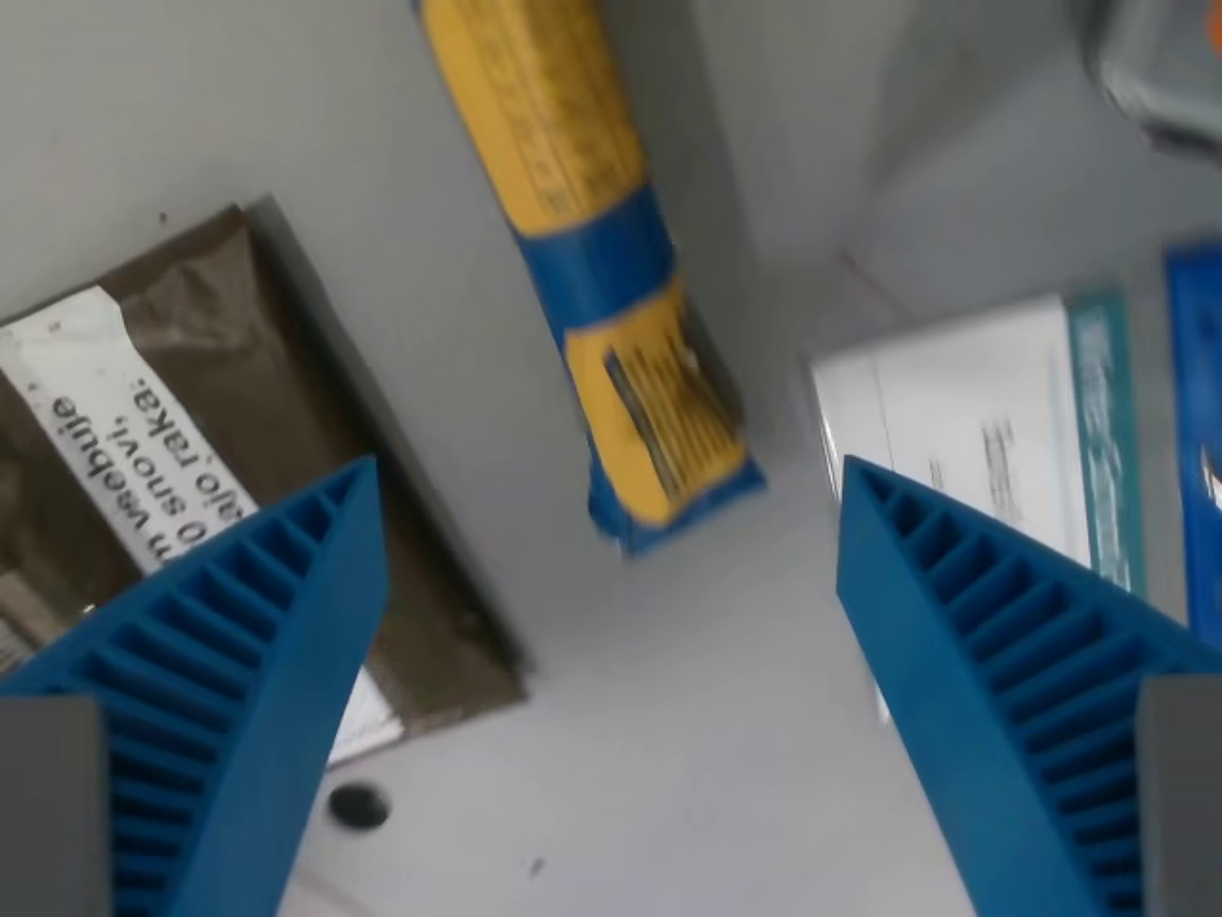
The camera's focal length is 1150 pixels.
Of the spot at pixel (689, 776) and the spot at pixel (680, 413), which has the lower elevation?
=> The spot at pixel (689, 776)
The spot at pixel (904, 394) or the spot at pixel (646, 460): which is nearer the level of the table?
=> The spot at pixel (904, 394)
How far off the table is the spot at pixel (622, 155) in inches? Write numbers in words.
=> One inch
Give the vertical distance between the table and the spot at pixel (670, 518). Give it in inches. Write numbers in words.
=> One inch
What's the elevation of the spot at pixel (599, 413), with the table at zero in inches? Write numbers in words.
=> One inch
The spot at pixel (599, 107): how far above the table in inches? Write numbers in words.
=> One inch
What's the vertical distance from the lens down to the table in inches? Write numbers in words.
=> Ten inches
